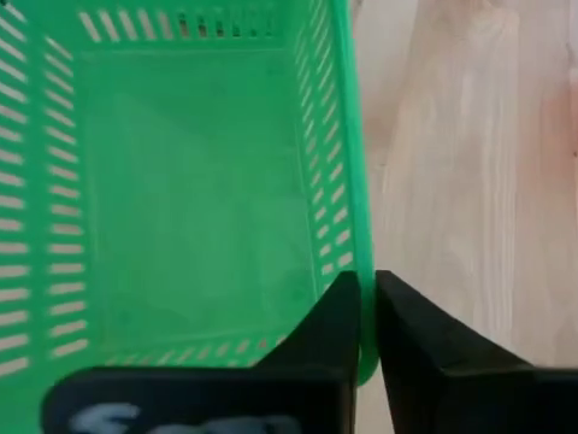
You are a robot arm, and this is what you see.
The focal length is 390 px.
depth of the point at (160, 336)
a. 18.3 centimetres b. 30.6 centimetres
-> a.
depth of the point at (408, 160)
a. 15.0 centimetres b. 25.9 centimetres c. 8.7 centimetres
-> b.
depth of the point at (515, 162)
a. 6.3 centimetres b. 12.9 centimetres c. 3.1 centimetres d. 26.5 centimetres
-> d.
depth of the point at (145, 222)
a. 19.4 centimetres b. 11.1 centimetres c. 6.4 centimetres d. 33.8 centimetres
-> a.
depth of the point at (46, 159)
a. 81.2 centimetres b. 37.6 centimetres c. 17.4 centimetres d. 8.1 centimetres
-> c.
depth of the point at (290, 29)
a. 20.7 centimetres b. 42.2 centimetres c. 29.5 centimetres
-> a.
